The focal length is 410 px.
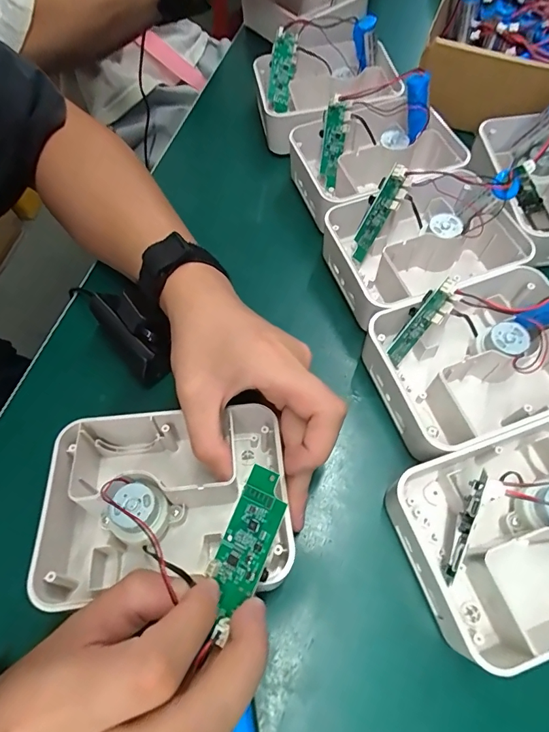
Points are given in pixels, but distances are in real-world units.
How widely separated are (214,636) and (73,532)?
0.401 ft

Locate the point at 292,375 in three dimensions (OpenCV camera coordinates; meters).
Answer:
(0.009, 0.005, 0.212)

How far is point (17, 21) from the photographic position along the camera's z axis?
1.327 feet

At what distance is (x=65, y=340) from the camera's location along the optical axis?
1.073ft

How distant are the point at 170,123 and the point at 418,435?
607 millimetres

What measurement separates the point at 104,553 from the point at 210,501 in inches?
2.54

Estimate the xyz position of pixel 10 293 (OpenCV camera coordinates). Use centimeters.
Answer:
(-94.9, -26.2, 146.6)

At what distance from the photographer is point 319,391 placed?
8.15 inches

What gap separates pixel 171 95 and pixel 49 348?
1.628ft

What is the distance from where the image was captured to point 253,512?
0.597 feet

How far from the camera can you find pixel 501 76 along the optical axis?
1.146 feet

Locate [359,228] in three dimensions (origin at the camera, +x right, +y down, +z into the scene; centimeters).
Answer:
(6.4, -10.2, 30.4)

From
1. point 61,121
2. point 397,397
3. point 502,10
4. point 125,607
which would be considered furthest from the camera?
point 502,10

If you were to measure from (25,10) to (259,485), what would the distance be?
50.9 cm

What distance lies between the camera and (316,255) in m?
0.346

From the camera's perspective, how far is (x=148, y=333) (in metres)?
0.277

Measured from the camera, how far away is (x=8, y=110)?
11.31 inches

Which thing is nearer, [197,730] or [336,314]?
[197,730]

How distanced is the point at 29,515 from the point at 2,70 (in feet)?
1.044

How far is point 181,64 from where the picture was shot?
0.622 metres

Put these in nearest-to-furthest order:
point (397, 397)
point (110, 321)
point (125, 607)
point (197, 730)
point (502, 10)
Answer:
point (197, 730) → point (125, 607) → point (397, 397) → point (110, 321) → point (502, 10)

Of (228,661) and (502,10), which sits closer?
(228,661)

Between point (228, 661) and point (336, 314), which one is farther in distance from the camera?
point (336, 314)
